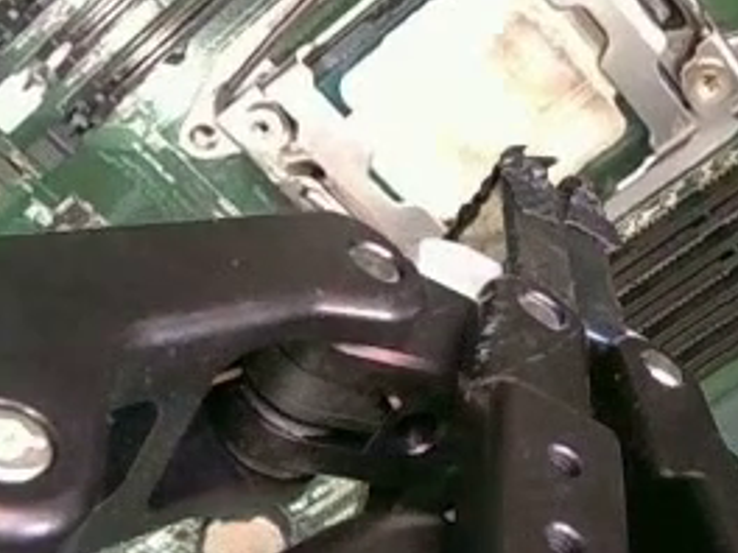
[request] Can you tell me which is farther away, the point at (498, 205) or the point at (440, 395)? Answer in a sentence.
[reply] The point at (498, 205) sits farther back.
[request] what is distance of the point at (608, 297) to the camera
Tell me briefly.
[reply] 13.7cm, roughly.
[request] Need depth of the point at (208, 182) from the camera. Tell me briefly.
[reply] Somewhere near 22.4cm.
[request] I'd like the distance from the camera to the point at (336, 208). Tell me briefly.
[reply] About 21.8cm from the camera.
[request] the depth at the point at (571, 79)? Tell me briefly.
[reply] About 20.2cm from the camera.
